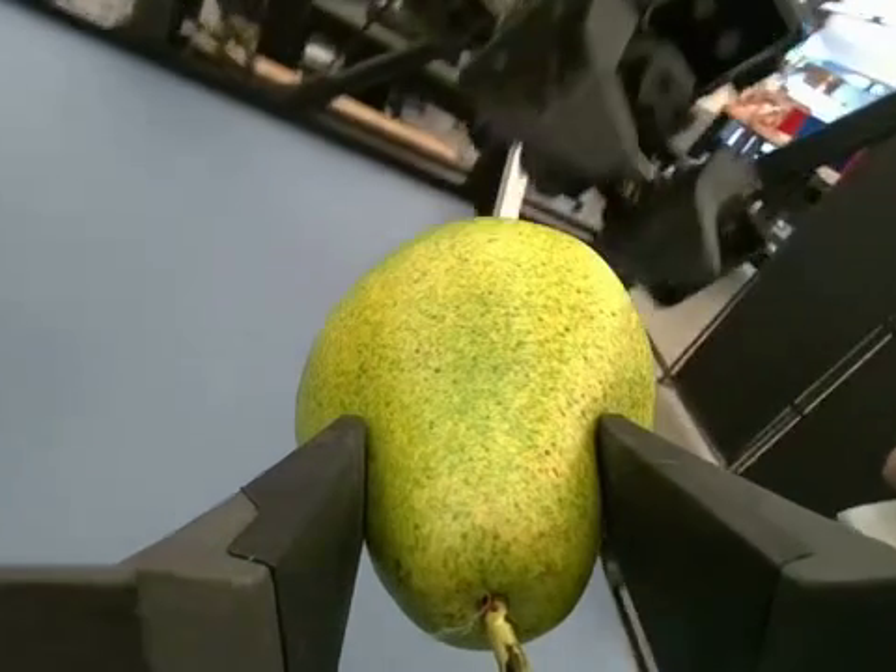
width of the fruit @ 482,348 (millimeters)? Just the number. 56
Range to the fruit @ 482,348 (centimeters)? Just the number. 9.9
